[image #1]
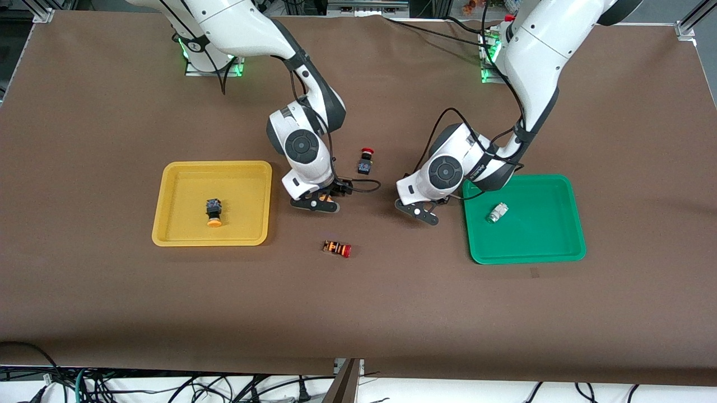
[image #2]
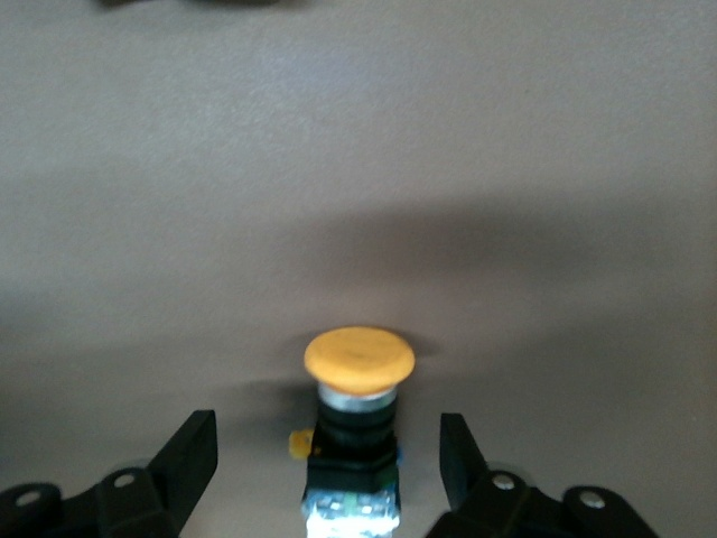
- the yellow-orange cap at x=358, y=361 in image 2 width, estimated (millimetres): 38
